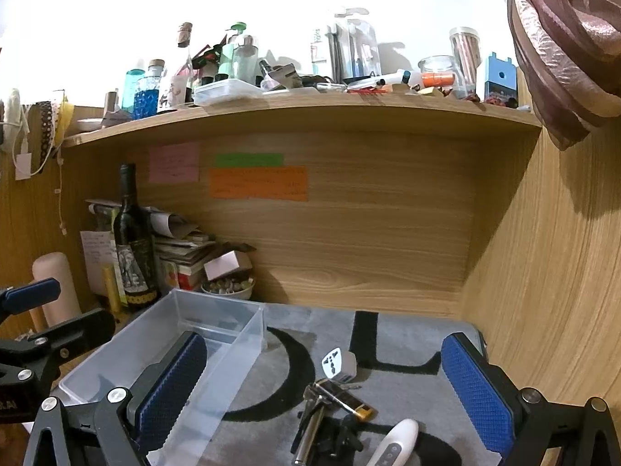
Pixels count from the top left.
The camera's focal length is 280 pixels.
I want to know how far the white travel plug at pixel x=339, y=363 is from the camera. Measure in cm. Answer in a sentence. The white travel plug at pixel x=339, y=363 lies at roughly 33.7 centimeters from the camera.
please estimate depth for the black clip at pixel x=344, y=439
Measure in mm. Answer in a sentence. The range from the camera to the black clip at pixel x=344, y=439 is 245 millimeters.
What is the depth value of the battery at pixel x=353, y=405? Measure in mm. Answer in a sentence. Measured from the camera, the battery at pixel x=353, y=405 is 295 millimeters away.
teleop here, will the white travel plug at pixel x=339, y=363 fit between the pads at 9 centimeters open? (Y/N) Y
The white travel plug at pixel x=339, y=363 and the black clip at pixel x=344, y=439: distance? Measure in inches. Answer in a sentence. The estimated distance from the black clip at pixel x=344, y=439 to the white travel plug at pixel x=339, y=363 is 4.2 inches.
